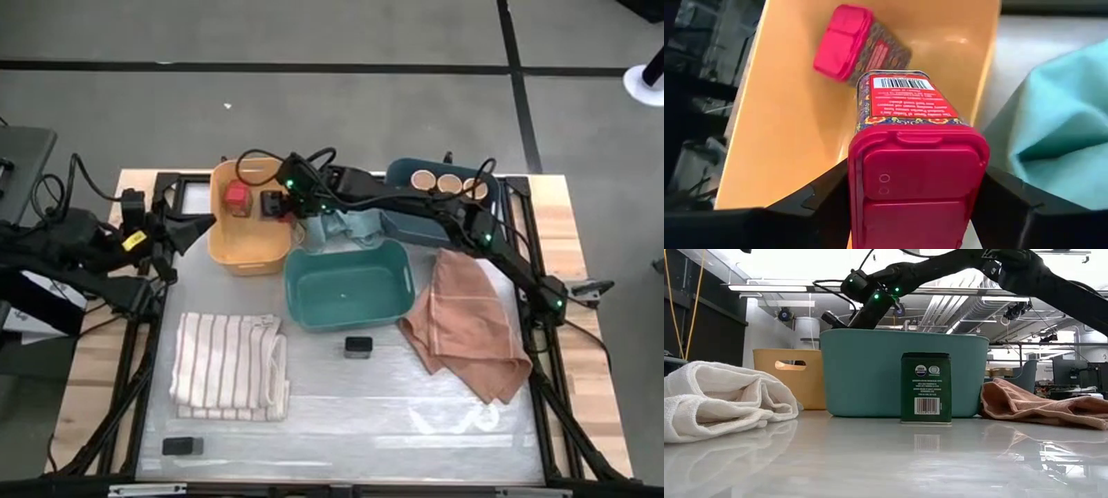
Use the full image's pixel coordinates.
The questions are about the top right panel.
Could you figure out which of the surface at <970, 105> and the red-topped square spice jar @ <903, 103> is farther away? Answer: the surface at <970, 105>
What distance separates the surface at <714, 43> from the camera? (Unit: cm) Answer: 242.2 cm
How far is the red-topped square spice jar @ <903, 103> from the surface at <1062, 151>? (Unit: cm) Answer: 10.6 cm
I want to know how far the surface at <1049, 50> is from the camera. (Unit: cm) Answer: 18.1 cm
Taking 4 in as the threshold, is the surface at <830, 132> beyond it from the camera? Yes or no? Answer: yes
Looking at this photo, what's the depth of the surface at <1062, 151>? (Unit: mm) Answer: 130 mm
